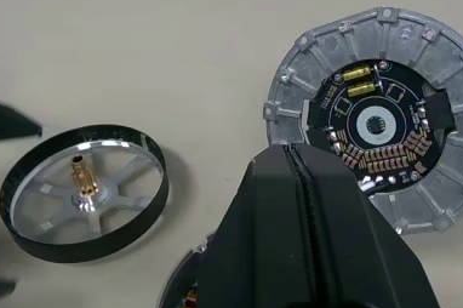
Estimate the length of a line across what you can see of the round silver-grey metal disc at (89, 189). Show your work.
Actual size ≈ 8.2 cm
Edge pixels: (11, 221), (159, 162)
Size in pixels = √((159 − 11)² + (221 − 162)²) = 159 px
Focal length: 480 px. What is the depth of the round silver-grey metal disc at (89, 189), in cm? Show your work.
Distance = focal length × actual size ÷ size in pixels = 480 × 8.2 ÷ 159 = 24.8 cm
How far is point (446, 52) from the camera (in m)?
0.172
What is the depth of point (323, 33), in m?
0.191
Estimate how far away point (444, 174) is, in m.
0.178
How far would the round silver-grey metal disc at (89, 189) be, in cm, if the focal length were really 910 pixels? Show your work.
Distance = focal length × actual size ÷ size in pixels = 910 × 8.2 ÷ 159 = 46.9 cm
